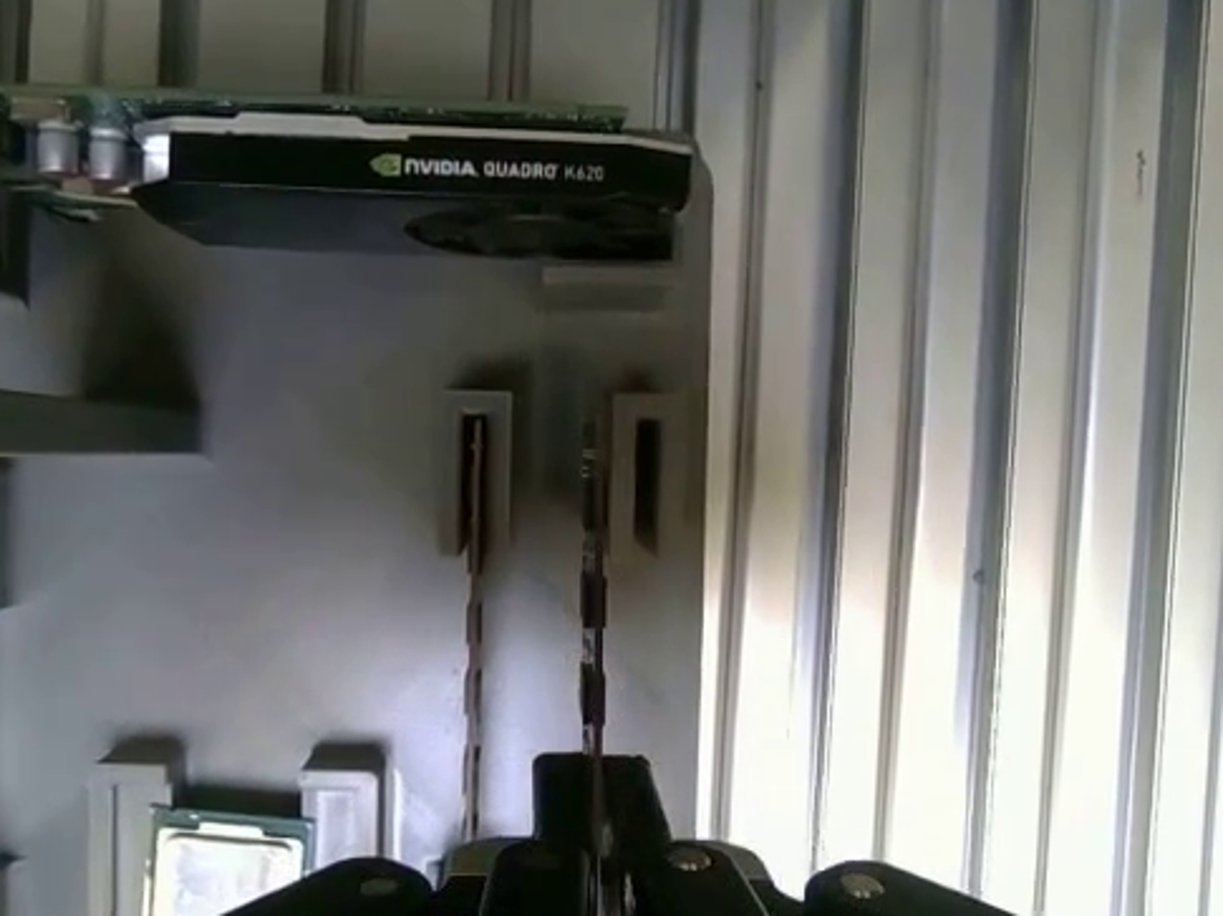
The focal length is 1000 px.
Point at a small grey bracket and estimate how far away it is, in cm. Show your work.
Pixel: (649, 422)
Edges: (645, 562), (650, 395)
Apparent size = √((650 - 645)² + (562 - 395)²) = 167 px
True size ≈ 3.8 cm
Distance = focal length · true size / apparent size = 1000 · 3.8 / 167 = 22.8 cm
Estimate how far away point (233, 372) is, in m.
0.228
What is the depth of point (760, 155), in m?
0.230
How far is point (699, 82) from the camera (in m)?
0.229
